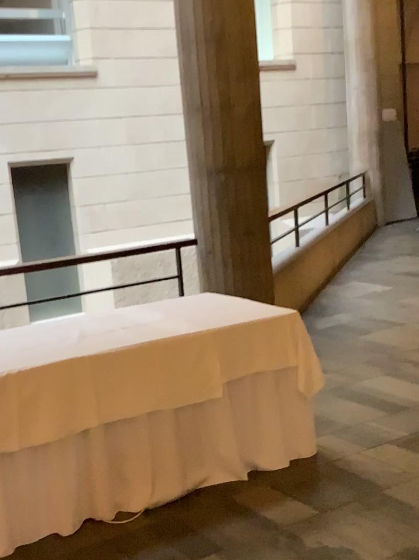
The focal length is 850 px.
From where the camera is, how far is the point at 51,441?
3.50m

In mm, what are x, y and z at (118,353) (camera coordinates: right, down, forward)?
(-389, 317, 3640)

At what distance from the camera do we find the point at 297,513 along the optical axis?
3.57 m

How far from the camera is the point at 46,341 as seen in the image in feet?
12.4

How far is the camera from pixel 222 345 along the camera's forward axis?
3.91m

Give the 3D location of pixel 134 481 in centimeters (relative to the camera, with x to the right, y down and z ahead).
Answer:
(-33, 88, 372)

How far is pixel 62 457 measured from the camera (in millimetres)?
3540

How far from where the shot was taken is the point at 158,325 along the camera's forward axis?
13.2ft

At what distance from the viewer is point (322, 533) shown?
3.36 metres

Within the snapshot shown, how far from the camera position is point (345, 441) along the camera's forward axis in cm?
430

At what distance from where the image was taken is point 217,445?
393 centimetres
